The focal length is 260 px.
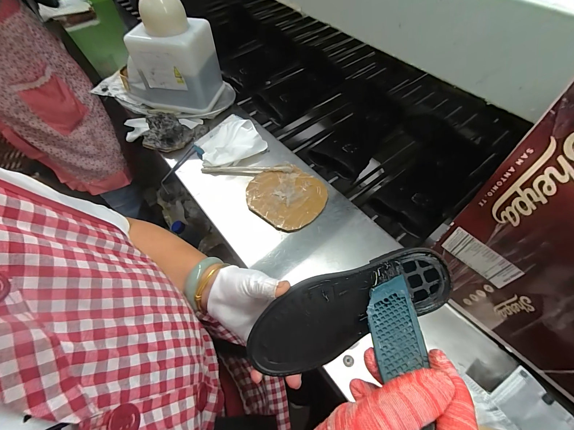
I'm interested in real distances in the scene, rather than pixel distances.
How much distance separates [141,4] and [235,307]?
0.624 meters

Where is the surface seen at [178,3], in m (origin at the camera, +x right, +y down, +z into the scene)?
(-0.223, -0.436, 0.529)

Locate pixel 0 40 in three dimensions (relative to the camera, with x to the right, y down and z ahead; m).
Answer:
(-0.717, -0.436, 0.643)

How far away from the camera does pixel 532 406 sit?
0.302 metres

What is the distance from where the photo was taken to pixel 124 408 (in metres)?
0.193

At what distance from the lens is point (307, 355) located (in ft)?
0.808

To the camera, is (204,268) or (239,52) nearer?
(204,268)

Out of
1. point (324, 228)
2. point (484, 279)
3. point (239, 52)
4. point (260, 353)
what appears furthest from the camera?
point (239, 52)

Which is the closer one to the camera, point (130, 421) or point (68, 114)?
point (130, 421)

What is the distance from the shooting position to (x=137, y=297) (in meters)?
0.239

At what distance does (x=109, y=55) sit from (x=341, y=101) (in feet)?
4.109

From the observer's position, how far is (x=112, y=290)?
225mm

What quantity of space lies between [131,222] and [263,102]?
467 millimetres

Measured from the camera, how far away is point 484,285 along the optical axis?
0.340m

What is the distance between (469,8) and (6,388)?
45.9 cm

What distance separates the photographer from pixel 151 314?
24.1cm

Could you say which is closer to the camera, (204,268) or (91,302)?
(91,302)

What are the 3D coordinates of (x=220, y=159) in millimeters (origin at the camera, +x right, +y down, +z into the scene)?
(-146, -120, 561)

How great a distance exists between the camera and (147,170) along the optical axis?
142.2cm

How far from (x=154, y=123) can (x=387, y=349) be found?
62.6 cm

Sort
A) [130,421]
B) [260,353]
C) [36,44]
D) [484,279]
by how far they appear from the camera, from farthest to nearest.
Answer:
[36,44]
[484,279]
[260,353]
[130,421]

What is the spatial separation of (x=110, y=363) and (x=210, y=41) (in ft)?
2.128

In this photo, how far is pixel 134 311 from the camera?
23.0 cm
